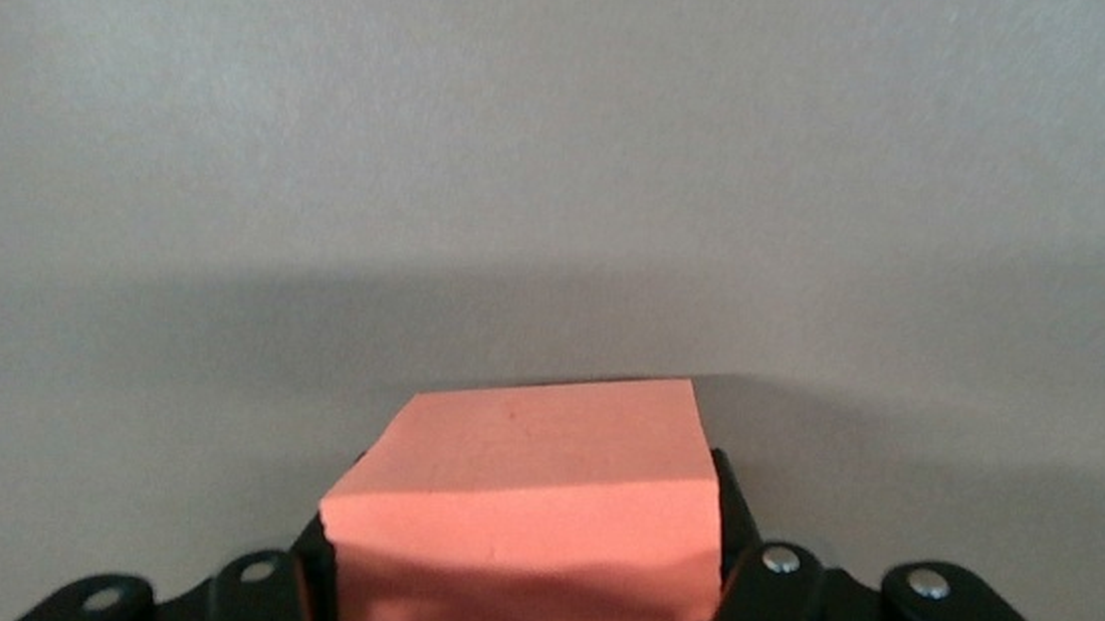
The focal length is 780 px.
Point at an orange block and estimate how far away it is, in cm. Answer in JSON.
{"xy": [521, 529], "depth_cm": 11.6}
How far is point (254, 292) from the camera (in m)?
0.187
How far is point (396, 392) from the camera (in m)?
0.183
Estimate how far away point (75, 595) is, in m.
0.102
